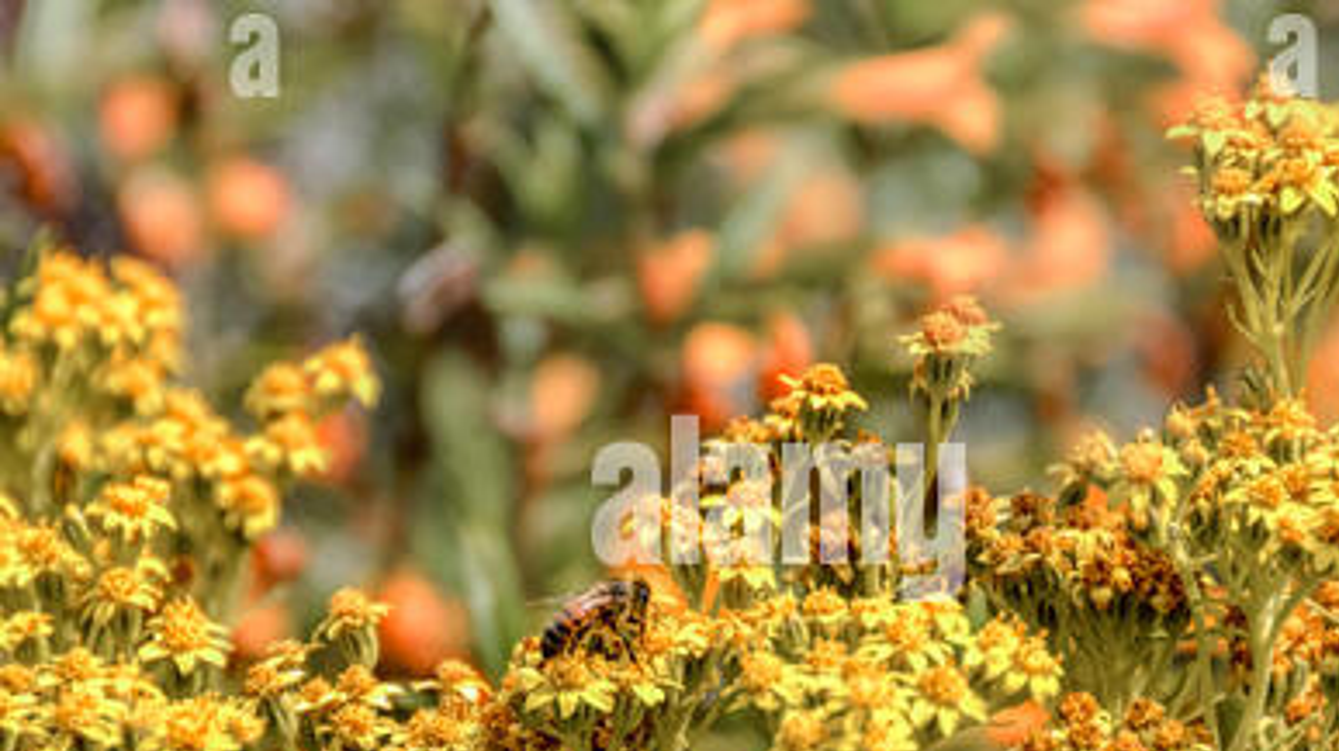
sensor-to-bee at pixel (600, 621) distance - 15 inches
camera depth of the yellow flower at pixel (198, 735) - 15 inches
